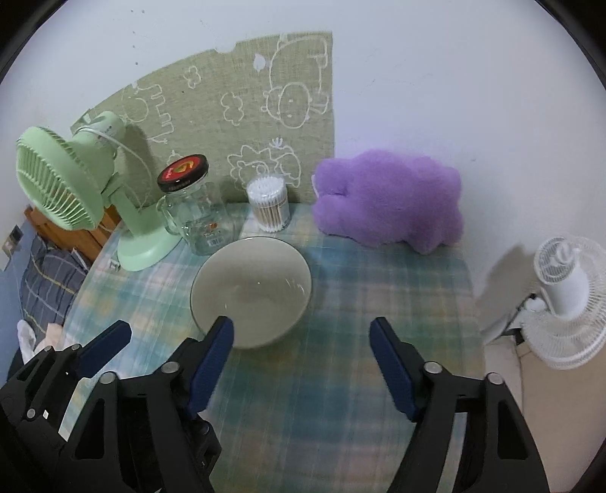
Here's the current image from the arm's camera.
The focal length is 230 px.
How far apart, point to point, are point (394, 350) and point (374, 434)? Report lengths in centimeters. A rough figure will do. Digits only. 18
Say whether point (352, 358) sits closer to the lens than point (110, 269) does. yep
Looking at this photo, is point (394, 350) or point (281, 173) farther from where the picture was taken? point (281, 173)
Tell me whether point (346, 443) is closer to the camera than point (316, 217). yep
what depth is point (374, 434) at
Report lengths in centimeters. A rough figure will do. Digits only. 18
